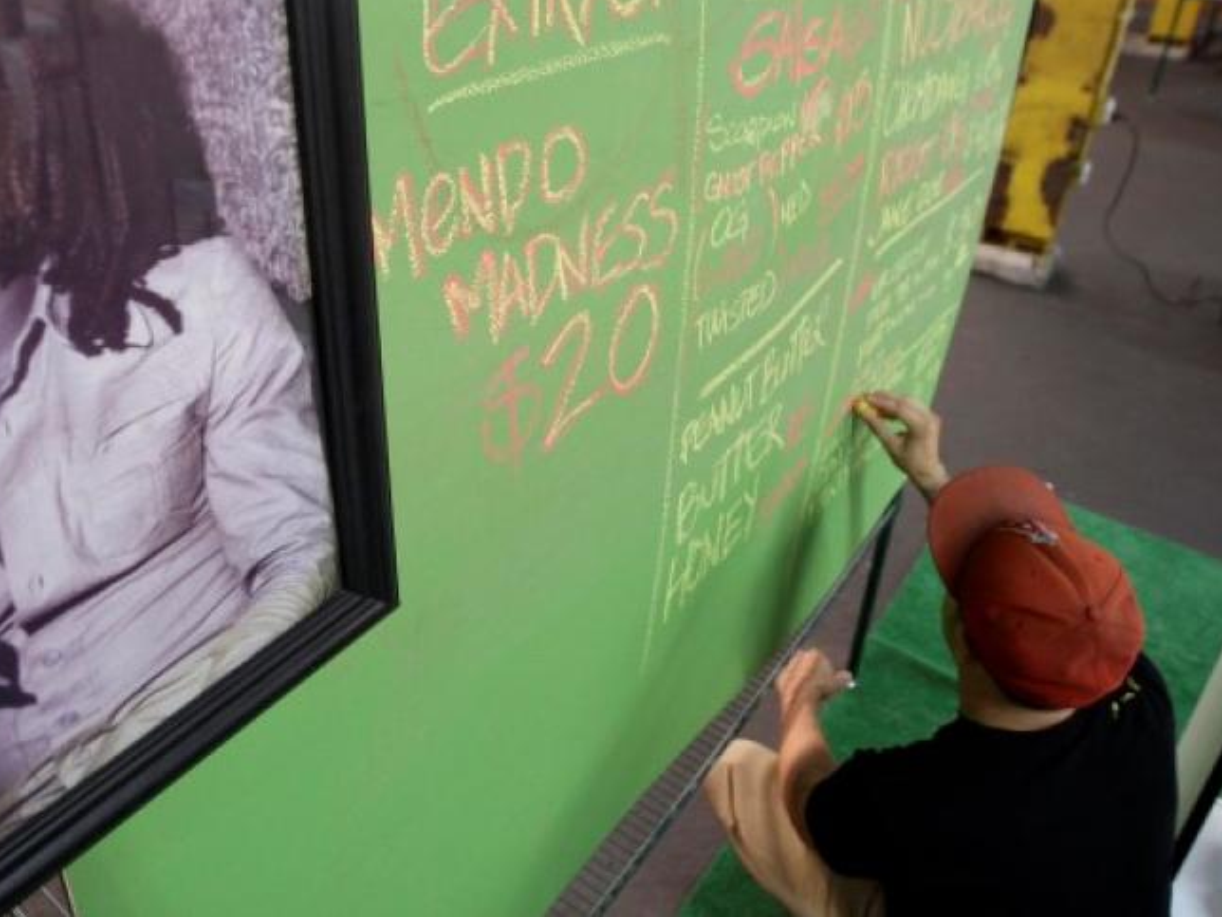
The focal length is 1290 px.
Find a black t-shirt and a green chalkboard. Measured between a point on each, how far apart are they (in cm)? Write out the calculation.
Black t-shirt: at (1014, 813), depth ≈ 135.0 cm
Green chalkboard: at (682, 198), depth ≈ 128.9 cm
Gap in the image plane ≈ 73.3 cm
Depth gap = 135.0 − 128.9 = 6.1 cm
Distance = √(gap in the image plane² + depth gap²) = √(73.3² + 6.1²) = 73.6 cm
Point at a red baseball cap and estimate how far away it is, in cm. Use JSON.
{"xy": [1033, 589], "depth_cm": 133.6}
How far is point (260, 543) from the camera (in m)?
0.846
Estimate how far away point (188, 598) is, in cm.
82.0
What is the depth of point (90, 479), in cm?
74.3
